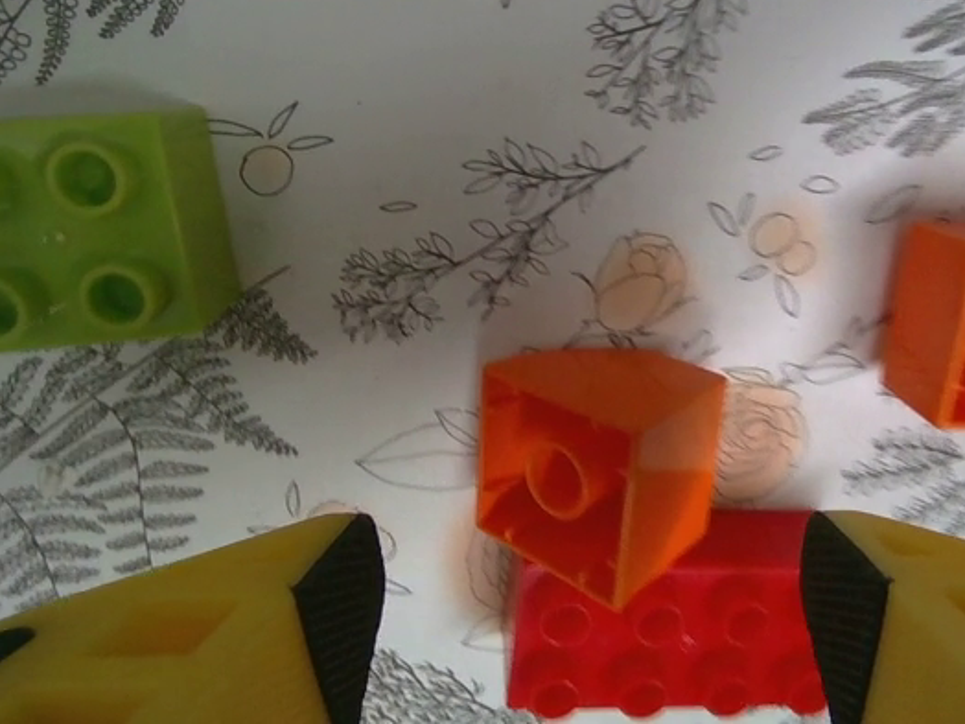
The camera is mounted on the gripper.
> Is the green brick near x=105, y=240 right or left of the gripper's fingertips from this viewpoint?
left
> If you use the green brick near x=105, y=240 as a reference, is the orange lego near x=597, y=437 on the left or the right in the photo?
right
